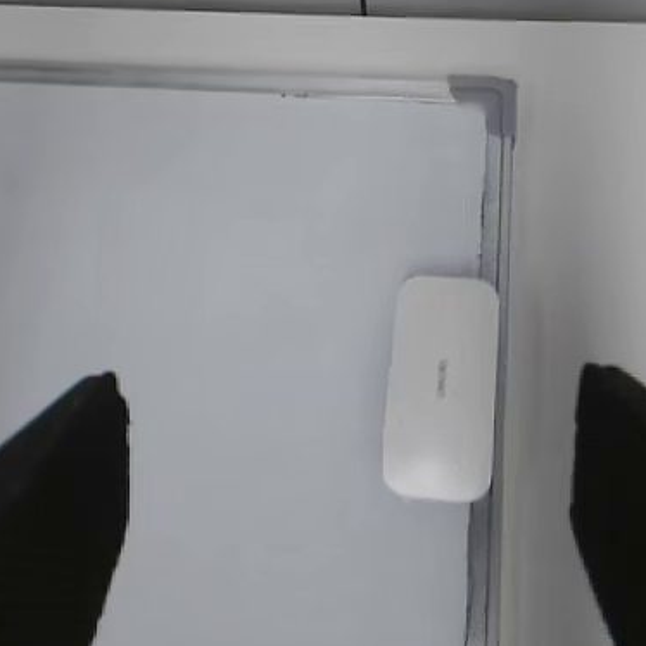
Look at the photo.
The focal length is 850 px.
Tell me the sideways distance I'd have to cover to line up with the eraser near (441, 387). In mm, please. Answer: right: 62 mm
How far back from the lens is the eraser near (441, 387)? In mm, please. Answer: 505 mm
